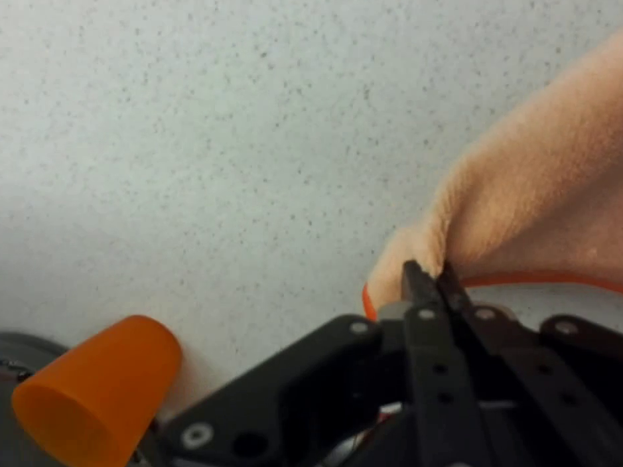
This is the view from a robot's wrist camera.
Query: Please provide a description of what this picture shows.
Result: A black gripper is at a peach-coloured cloth with a bright orange-red edge on a pale speckled surface, with an orange cup in the lower left.
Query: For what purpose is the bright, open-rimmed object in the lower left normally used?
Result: Holding drinks
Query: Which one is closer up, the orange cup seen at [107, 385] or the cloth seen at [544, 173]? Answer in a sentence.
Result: From the camera's viewpoint, the closer of the orange cup seen at [107, 385] and the cloth seen at [544, 173] is the cloth.
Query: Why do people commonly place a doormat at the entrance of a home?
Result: A doormat allows people to wipe dirt and moisture from their shoes before entering.
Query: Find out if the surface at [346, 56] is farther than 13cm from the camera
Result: Yes
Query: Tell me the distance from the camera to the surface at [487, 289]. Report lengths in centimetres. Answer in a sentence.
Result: Judging by eye, the surface at [487, 289] is 23.5cm from the camera.
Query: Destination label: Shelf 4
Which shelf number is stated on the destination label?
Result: The destination label states shelf 4.
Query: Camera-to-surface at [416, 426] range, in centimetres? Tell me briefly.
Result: The camera is separated from the surface at [416, 426] by 8.1cm.
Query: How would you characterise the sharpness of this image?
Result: Somewhat soft and slightly blurry
